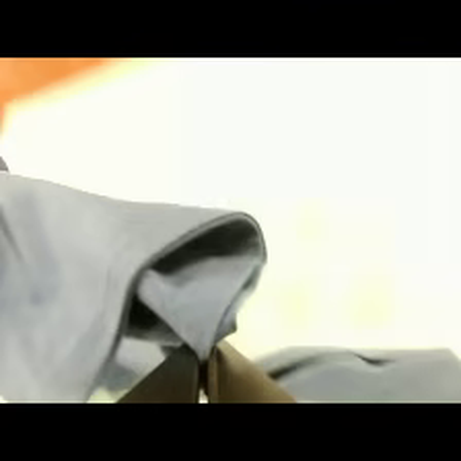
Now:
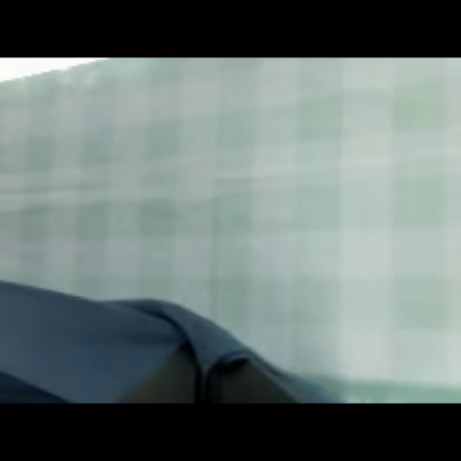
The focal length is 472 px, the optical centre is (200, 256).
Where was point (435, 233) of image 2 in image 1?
out of view
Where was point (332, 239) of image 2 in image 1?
out of view
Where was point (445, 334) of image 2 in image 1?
out of view
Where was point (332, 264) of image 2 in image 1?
out of view
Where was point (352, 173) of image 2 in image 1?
out of view
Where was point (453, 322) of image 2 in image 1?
out of view
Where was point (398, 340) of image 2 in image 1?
out of view
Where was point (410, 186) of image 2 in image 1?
out of view
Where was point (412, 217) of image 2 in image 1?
out of view
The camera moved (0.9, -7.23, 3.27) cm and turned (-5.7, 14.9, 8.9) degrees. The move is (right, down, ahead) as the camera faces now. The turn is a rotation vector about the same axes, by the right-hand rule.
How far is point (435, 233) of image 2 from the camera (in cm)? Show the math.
Same point in image 1: out of view, so can't triangulate
Depth ≈ 38.1 cm
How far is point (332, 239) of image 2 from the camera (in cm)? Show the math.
Same point in image 1: out of view, so can't triangulate
Depth ≈ 41.0 cm
